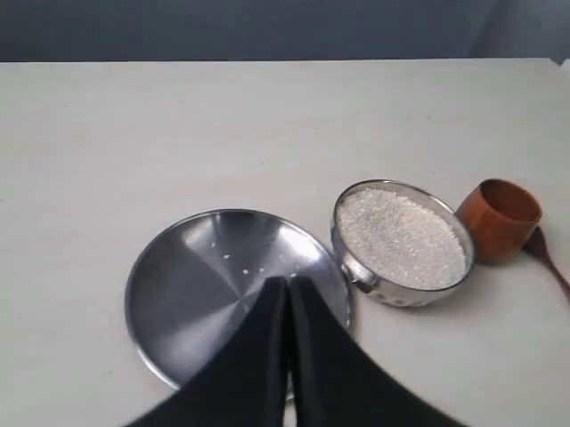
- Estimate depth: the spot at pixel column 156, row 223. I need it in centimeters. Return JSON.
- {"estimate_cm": 45.8}
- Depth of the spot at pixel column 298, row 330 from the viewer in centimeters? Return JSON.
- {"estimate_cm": 8.8}
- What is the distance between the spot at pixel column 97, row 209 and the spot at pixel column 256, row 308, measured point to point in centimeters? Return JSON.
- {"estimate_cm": 40.6}
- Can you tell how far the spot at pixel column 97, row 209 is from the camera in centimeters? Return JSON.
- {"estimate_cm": 45.7}
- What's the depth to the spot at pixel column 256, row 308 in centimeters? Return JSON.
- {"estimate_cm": 9.6}
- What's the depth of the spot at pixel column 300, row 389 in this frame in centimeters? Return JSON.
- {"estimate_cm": 7.0}
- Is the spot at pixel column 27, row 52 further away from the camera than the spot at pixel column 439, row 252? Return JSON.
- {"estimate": true}
